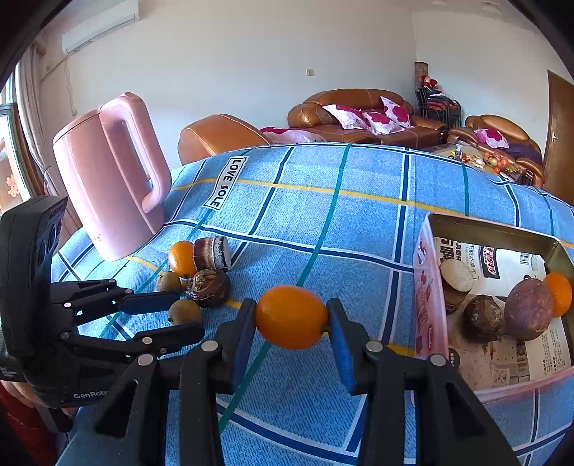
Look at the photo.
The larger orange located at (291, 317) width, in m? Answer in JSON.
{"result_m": 0.037}
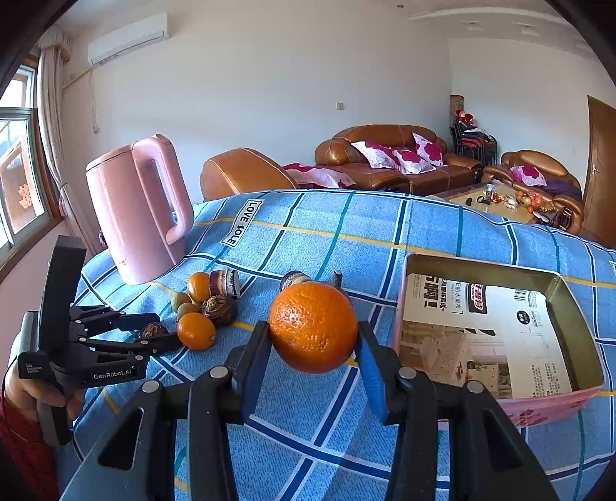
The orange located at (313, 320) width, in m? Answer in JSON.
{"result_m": 0.041}
